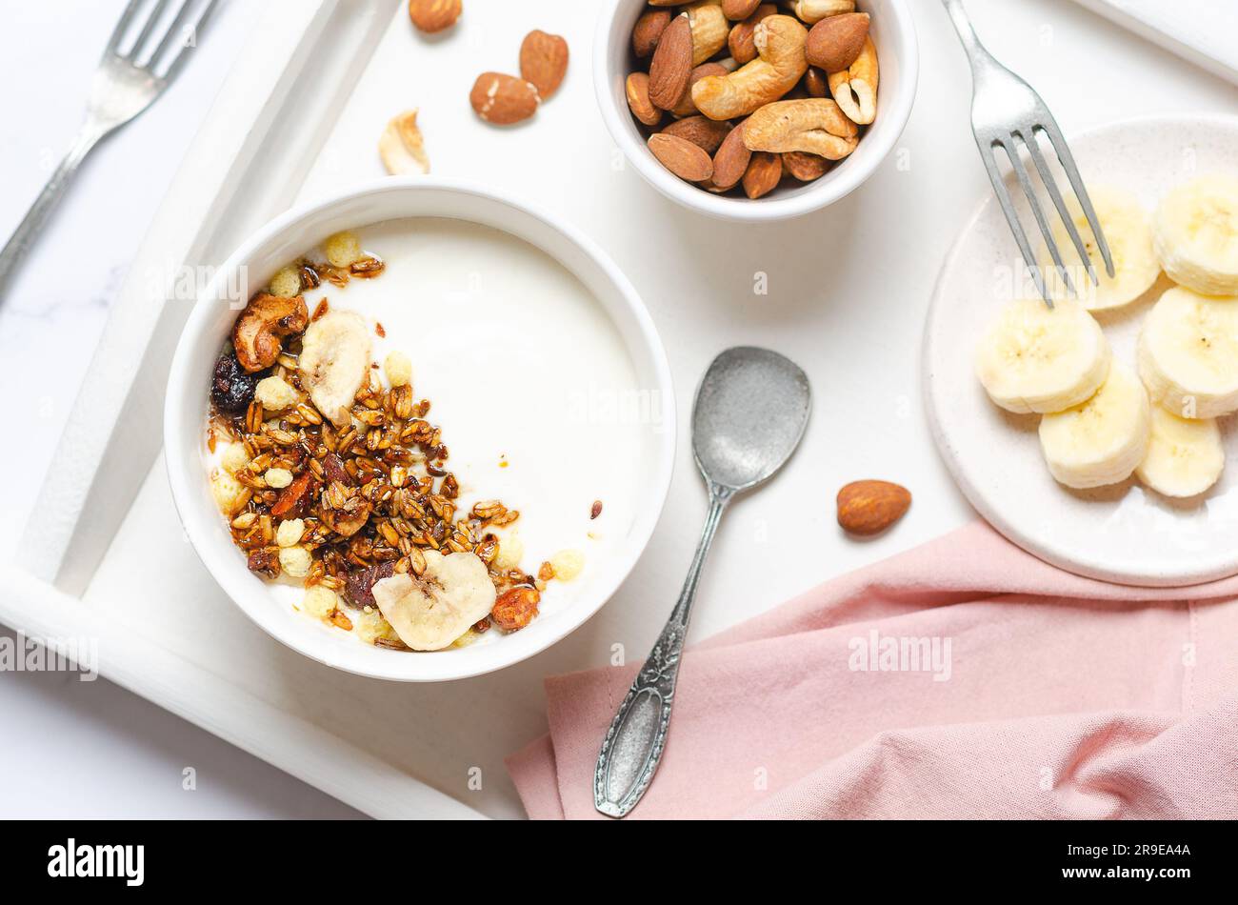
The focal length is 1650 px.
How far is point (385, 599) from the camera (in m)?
0.430
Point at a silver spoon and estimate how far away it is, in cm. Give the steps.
Position in the image: (730, 466)
Edge pixels: (611, 814), (768, 351)
Size in pixels = √((768 - 611)² + (814 - 351)²) = 489 px
Real size ≈ 14.3 cm
Distance = focal length × real size / size in pixels = 1650 × 14.3 / 489 = 48.3 cm
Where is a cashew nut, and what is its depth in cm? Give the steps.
Position in the image: (801, 129)
Edge pixels: (744, 125), (858, 131)
Size in pixels = √((858 - 744)² + (131 - 125)²) = 114 px
Real size ≈ 3.1 cm
Distance = focal length × real size / size in pixels = 1650 × 3.1 / 114 = 44.9 cm
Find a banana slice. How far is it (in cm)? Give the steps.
Position in the image: (1043, 356)
Edge pixels: (976, 371), (1108, 344)
Size in pixels = √((1108 - 976)² + (371 - 344)²) = 135 px
Real size ≈ 3.8 cm
Distance = focal length × real size / size in pixels = 1650 × 3.8 / 135 = 46.4 cm
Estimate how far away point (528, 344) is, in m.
0.443
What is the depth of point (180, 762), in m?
0.507
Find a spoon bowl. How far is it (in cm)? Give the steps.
Position in the image: (748, 416)
Edge pixels: (721, 486), (774, 351)
Size in pixels = √((774 - 721)² + (486 - 351)²) = 145 px
Real size ≈ 4.2 cm
Distance = focal length × real size / size in pixels = 1650 × 4.2 / 145 = 47.8 cm
